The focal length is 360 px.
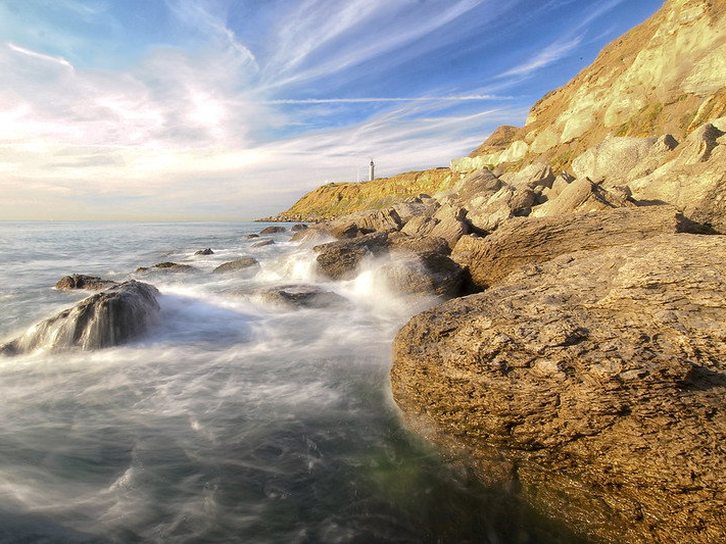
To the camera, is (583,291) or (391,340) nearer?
(583,291)

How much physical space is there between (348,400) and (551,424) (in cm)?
270

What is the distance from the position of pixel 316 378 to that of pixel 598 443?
13.1 feet

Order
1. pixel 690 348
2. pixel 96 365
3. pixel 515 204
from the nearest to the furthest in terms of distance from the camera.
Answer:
pixel 690 348 → pixel 96 365 → pixel 515 204

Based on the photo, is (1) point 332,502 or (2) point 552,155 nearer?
(1) point 332,502

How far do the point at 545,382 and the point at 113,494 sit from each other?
4544mm

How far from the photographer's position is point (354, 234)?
64.8 feet

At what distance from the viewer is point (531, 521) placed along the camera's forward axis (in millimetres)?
3206

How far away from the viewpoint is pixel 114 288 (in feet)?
26.9

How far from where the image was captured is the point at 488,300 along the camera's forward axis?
478 centimetres

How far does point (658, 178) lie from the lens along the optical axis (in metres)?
10.8

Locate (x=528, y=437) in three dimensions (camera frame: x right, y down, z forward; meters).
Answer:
(1.63, 1.63, 3.59)

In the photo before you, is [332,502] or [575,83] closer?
[332,502]

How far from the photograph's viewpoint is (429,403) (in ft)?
14.1

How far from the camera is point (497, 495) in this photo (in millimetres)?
3436

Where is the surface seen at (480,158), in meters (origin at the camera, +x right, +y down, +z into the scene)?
(17.02, -16.54, 52.65)

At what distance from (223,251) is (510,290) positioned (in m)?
25.4

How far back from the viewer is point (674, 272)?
3874 millimetres

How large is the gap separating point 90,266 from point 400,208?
18392 mm

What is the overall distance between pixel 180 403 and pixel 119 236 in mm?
47287

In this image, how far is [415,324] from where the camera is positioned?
15.8 ft

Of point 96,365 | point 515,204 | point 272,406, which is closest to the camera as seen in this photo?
point 272,406

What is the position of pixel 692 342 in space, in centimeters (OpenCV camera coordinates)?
(287, 61, 323)
